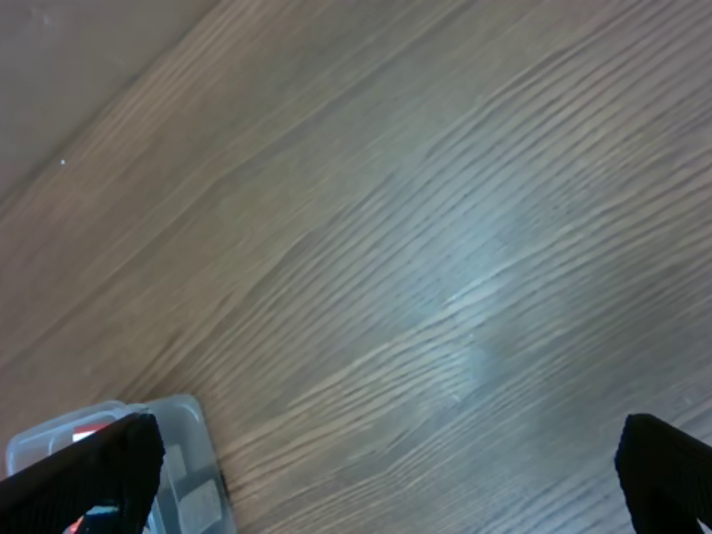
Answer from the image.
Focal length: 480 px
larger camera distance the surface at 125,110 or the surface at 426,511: the surface at 125,110
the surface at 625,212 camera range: 356 mm
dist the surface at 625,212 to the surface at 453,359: 177 mm
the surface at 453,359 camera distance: 396 mm
